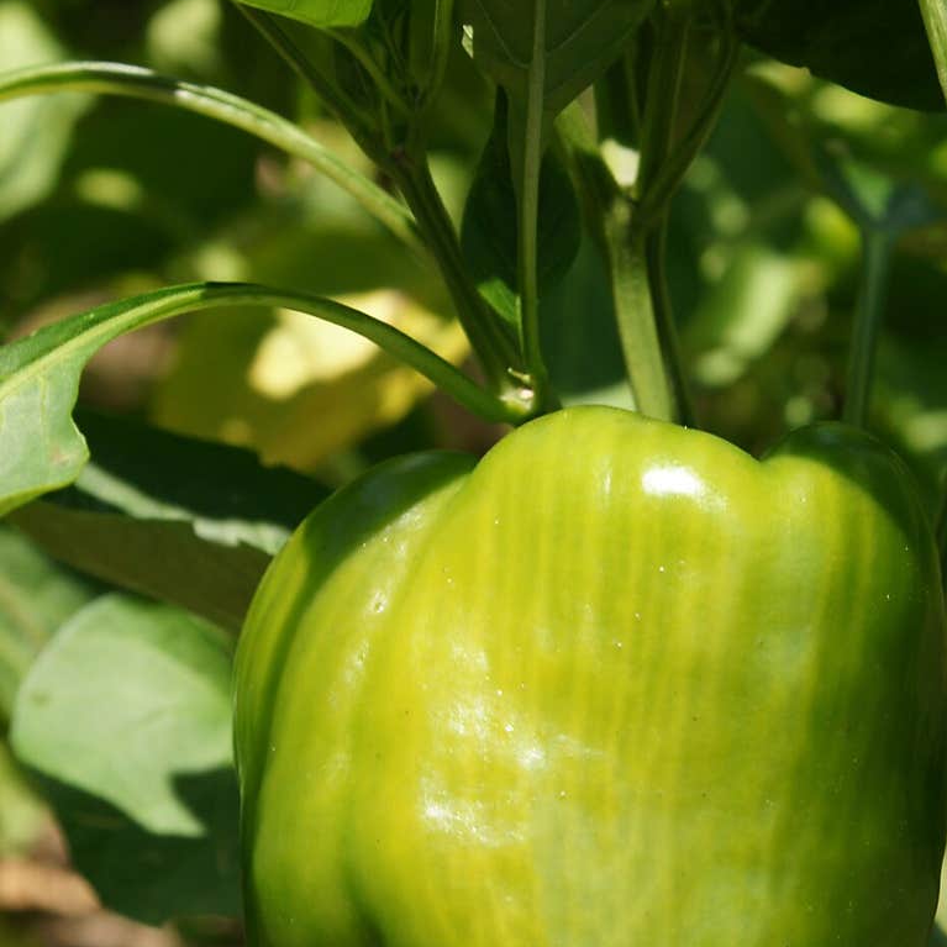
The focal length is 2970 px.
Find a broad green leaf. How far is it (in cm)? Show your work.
Position in the image: (140, 756)
Edge pixels: (101, 599), (177, 914)
Span in the image = √((177 - 101)² + (914 - 599)²) = 324 px
True span ≈ 4.7 cm
Depth = focal length · true span / span in the image = 2970 · 4.7 / 324 = 43.1 cm
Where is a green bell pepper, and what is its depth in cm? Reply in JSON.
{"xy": [588, 863], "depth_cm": 30.2}
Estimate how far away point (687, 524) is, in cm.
30.4
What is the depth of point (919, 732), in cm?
31.2
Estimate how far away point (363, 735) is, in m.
0.31
